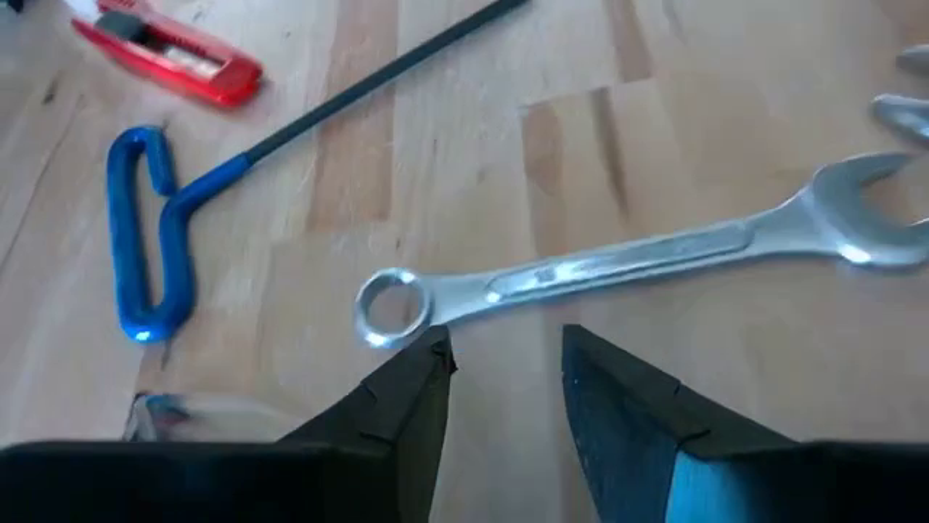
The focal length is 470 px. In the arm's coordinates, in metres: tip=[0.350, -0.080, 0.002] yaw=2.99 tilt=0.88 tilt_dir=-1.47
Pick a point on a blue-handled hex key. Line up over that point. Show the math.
Blue-handled hex key: pixel (145, 231)
Where the gripper would land: (520, 360)
Error right in the image ≈ -0.141 m
Error up in the image ≈ 0.060 m
Image right, in the arm's axes = (cos(yaw), sin(yaw)) = (cos(2.99), sin(2.99)) = (-0.989, 0.151)
Image up, in the arm's axes = (-sin(yaw), cos(yaw)) = (-0.151, -0.989)
Move = error right * image right + error up * image up = -0.141 * (-0.989, 0.151) + 0.060 * (-0.151, -0.989) = (0.130, -0.081) m
New position = tip + move = (0.350, -0.080) + (0.130, -0.081) = (0.480, -0.161) m
Length of the move = sqrt(0.130^2 + (-0.081)^2) = 0.153 m
Lined up to begin with (within 0.02 m)? 0.153 >= 0.02, so no
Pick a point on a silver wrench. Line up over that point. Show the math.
Silver wrench: pixel (624, 262)
Where the gripper would land: (520, 360)
Error right in the image ≈ 0.029 m
Error up in the image ≈ 0.023 m
Image right, in the arm's axes = (cos(yaw), sin(yaw)) = (cos(2.99), sin(2.99)) = (-0.989, 0.151)
Image up, in the arm's axes = (-sin(yaw), cos(yaw)) = (-0.151, -0.989)
Move = error right * image right + error up * image up = 0.029 * (-0.989, 0.151) + 0.023 * (-0.151, -0.989) = (-0.032, -0.018) m
New position = tip + move = (0.350, -0.080) + (-0.032, -0.018) = (0.318, -0.098) m
Length of the move = sqrt((-0.032)^2 + (-0.018)^2) = 0.037 m
Lined up to begin with (within 0.02 m)? 0.037 >= 0.02, so no
